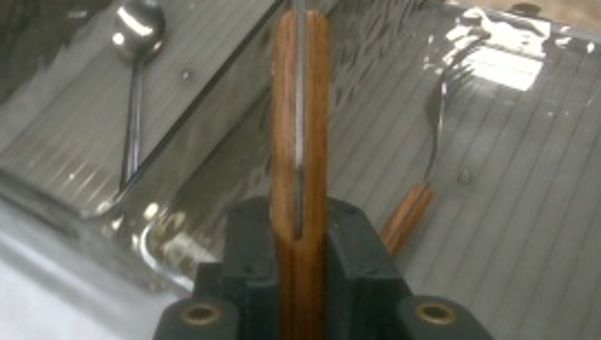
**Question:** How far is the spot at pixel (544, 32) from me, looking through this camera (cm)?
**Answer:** Around 30.4 cm

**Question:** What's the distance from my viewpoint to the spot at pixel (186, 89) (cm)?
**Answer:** Around 29.6 cm

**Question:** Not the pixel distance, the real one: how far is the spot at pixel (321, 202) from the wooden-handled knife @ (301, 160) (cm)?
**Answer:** Around 0.9 cm

